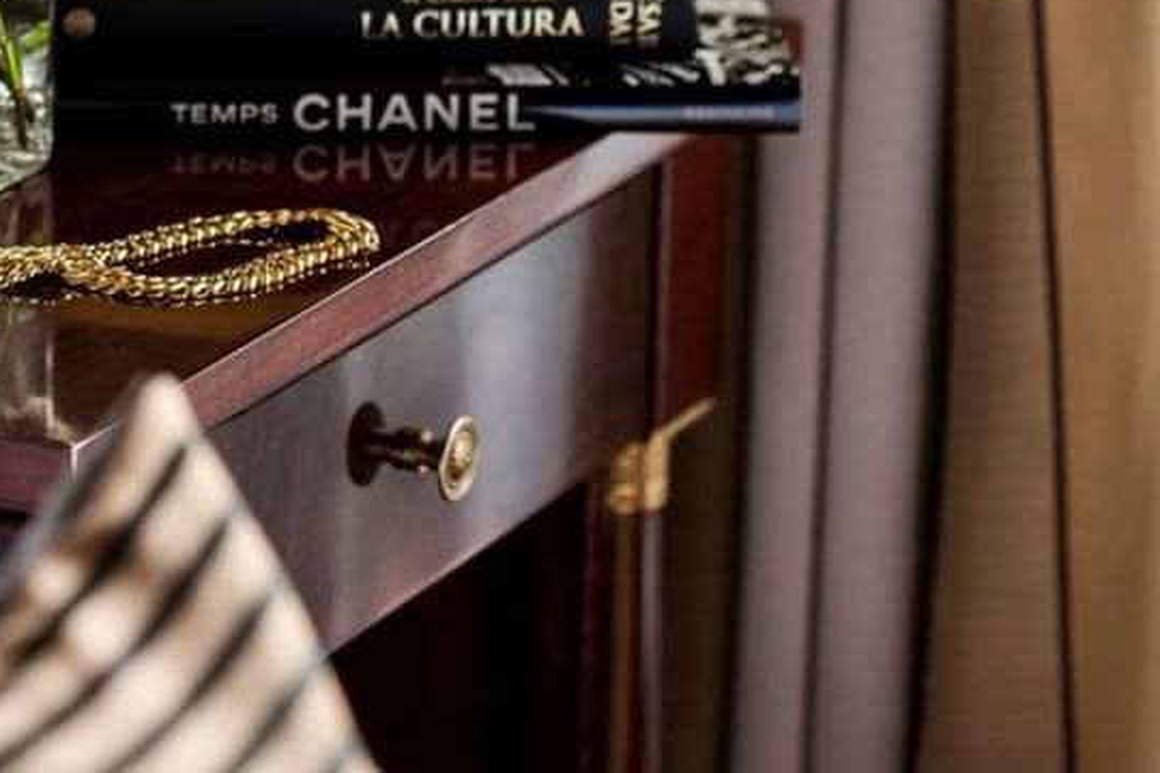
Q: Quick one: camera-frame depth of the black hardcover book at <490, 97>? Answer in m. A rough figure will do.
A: Relative to the camera, the black hardcover book at <490, 97> sits at a depth of 1.74 meters.
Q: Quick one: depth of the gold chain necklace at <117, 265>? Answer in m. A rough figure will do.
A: Relative to the camera, the gold chain necklace at <117, 265> sits at a depth of 1.62 meters.
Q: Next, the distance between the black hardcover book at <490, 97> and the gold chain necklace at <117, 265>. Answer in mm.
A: The distance separating the black hardcover book at <490, 97> and the gold chain necklace at <117, 265> is roughly 183 millimeters.
